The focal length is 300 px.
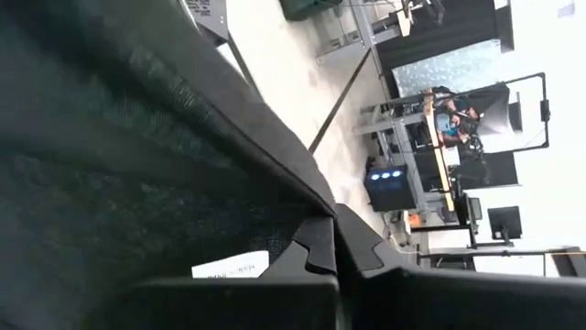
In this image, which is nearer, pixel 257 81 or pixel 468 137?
pixel 257 81

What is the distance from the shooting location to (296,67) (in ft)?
8.441

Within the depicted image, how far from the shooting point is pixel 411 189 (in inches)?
126.86

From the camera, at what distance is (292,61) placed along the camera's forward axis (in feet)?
8.345

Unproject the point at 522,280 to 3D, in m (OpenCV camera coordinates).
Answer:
(0.026, 0.014, 0.035)

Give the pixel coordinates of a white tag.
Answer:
(229, 266)

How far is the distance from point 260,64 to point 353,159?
1.625 m

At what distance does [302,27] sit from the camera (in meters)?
2.859

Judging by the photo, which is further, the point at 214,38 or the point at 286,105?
the point at 286,105

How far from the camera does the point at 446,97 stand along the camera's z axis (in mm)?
3580

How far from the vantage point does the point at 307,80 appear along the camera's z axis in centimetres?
271.3

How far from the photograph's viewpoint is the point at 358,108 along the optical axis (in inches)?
149.70

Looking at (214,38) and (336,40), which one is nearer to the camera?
(214,38)

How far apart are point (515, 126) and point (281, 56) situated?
2883 mm

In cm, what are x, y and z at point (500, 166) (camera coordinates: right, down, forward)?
(241.7, 0.9, 350.3)

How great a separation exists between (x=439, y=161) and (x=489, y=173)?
2.884 ft

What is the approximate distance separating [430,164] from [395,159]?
408 mm

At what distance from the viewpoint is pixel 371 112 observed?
3.793 m
